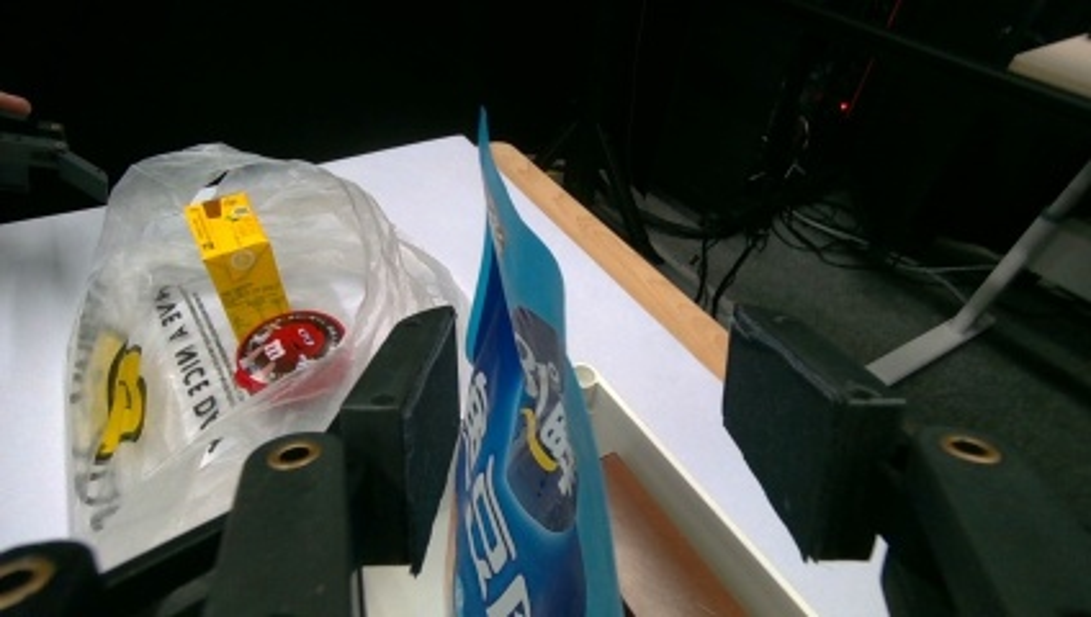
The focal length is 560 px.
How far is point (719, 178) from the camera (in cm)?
168.5
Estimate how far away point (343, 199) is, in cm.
40.7
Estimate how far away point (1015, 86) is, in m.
0.780
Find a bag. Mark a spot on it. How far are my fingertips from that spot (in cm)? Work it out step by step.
Where the fingertips would meet: at (588, 341), depth ≈ 11.2 cm
Bag: at (199, 381), depth ≈ 40.3 cm
Forward = object depth - fingertip depth = 40.3 - 11.2 = 29.1 cm
Right of the fingertips ≈ -25.8 cm
Down from the fingertips ≈ 4.6 cm
Straight-line distance = √(forward² + right² + down²) = √(29.1² + (-25.8)² + 4.6²) = 39.2 cm
